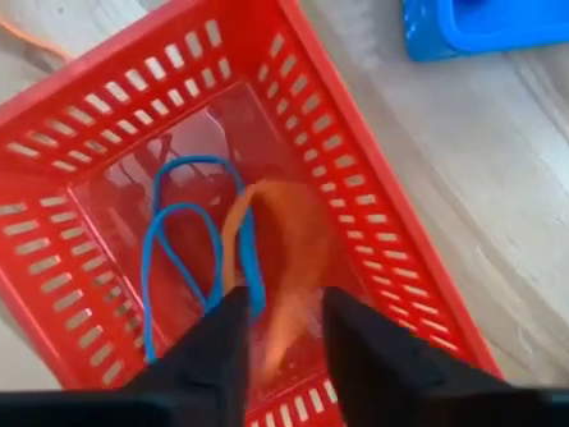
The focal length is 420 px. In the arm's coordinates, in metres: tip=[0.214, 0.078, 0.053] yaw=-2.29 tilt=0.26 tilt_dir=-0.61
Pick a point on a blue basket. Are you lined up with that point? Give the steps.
Blue basket: pixel (454, 27)
Spot straight below the gripper: (284, 259)
Error right in the image ~ 0.044 m
Error up in the image ~ 0.074 m
Image right, in the arm's axes = (cos(yaw), sin(yaw)) = (cos(-2.29), sin(-2.29)) = (-0.659, -0.752)
Image up, in the arm's axes = (-sin(yaw), cos(yaw)) = (0.752, -0.659)
Move = error right * image right + error up * image up = 0.044 * (-0.659, -0.752) + 0.074 * (0.752, -0.659) = (0.027, -0.082) m
Goal = tip + move = (0.214, 0.078) + (0.027, -0.082) = (0.241, -0.004) m
Distance to move = sqrt(0.027**2 + (-0.082)**2) = 0.086 m
Lined up (within 0.02 m)? 0.086 >= 0.02, so no
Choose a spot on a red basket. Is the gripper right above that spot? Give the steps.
Red basket: pixel (212, 82)
Spot straight below the gripper: (284, 259)
Error right in the image ~ -0.027 m
Error up in the image ~ 0.069 m
Image right, in the arm's axes = (cos(yaw), sin(yaw)) = (cos(-2.29), sin(-2.29)) = (-0.659, -0.752)
Image up, in the arm's axes = (-sin(yaw), cos(yaw)) = (0.752, -0.659)
Move = error right * image right + error up * image up = -0.027 * (-0.659, -0.752) + 0.069 * (0.752, -0.659) = (0.070, -0.025) m
Goal = tip + move = (0.214, 0.078) + (0.070, -0.025) = (0.284, 0.053) m
Distance to move = sqrt(0.070**2 + (-0.025)**2) = 0.074 m
Lined up (within 0.02 m)? 0.074 >= 0.02, so no
